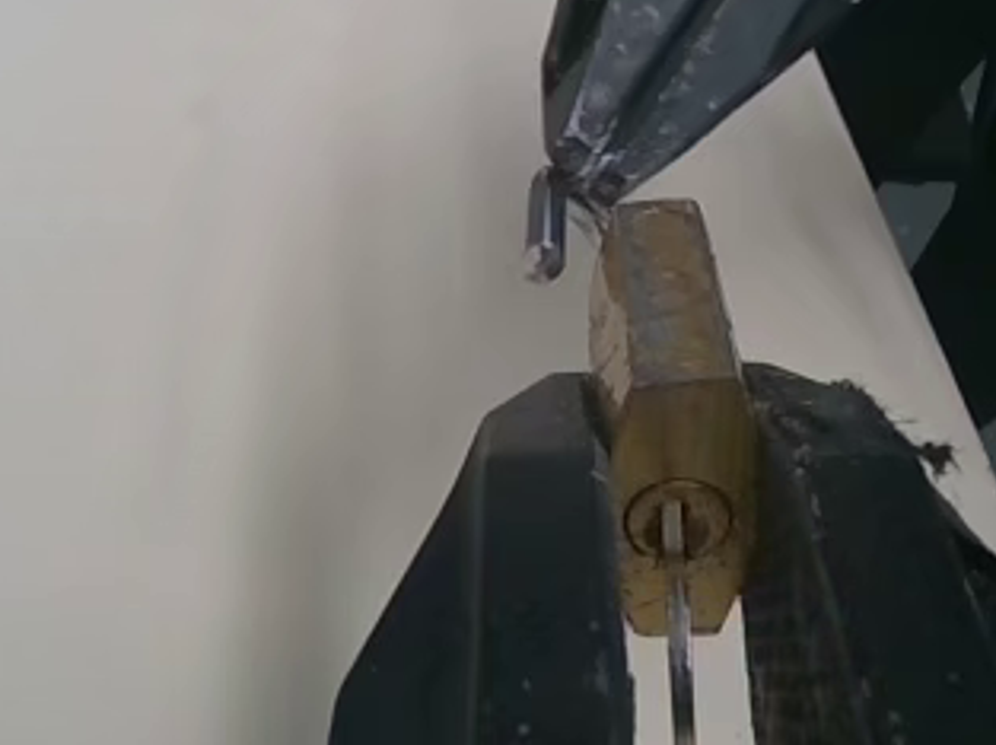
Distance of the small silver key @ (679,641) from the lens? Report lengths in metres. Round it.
Its depth is about 0.09m.
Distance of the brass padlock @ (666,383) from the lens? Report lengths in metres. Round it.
Its depth is about 0.09m.
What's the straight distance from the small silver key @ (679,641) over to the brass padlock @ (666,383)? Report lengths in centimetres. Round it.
Best guess: 2cm.
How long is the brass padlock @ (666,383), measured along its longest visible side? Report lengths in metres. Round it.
It's 0.04m long.
